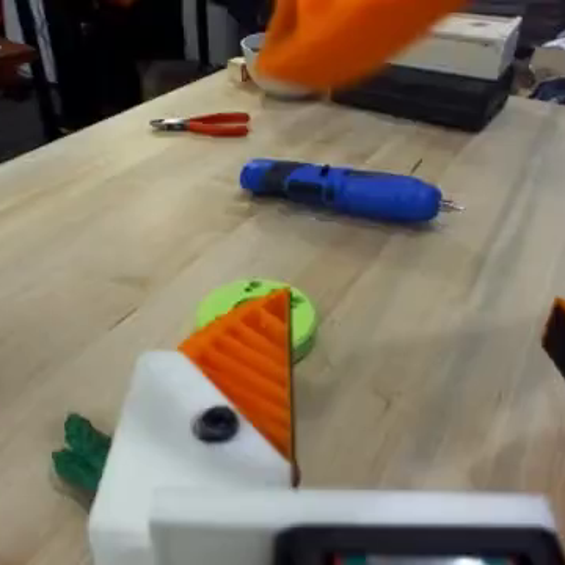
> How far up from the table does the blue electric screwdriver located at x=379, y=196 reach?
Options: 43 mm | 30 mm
43 mm
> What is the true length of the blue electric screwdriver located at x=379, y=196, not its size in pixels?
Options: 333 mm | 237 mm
237 mm
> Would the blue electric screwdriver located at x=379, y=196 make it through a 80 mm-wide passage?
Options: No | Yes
Yes
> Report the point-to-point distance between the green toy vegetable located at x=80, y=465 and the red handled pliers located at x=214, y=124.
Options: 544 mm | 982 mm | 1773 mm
544 mm
